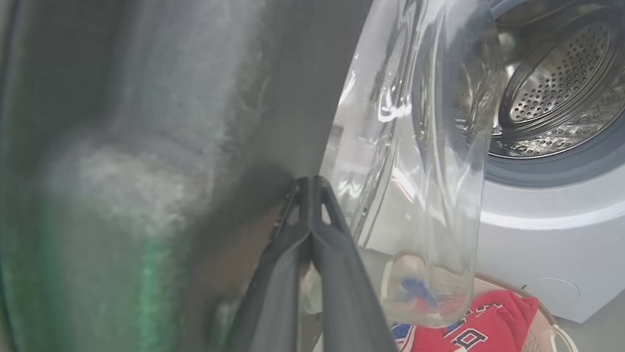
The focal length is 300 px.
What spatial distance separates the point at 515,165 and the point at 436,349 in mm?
341

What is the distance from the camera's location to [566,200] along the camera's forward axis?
1.621ft

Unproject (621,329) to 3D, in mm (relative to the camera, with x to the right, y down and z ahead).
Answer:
(714, 357, 633)

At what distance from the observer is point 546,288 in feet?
1.951

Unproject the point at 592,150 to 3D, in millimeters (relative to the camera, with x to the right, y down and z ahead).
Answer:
(460, -42, 457)

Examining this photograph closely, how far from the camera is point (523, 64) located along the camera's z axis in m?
0.712

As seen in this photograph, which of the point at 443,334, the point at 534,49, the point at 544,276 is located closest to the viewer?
the point at 443,334

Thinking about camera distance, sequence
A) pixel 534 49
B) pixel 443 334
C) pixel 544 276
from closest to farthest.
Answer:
pixel 443 334 < pixel 544 276 < pixel 534 49

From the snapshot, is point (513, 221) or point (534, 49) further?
point (534, 49)

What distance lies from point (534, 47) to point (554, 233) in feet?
1.519

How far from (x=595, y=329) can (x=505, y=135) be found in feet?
1.666

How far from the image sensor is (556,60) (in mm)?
681

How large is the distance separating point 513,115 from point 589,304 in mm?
482

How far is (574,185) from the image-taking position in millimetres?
477

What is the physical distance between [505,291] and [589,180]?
24.1 centimetres

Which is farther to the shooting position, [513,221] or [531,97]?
[531,97]

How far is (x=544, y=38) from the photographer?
2.180 ft

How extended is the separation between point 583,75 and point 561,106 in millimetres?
85

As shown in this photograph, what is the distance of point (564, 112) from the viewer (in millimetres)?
710

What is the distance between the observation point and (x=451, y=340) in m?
0.488

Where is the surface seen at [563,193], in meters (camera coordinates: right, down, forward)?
(0.434, 0.032, 0.490)

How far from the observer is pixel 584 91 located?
67.4cm
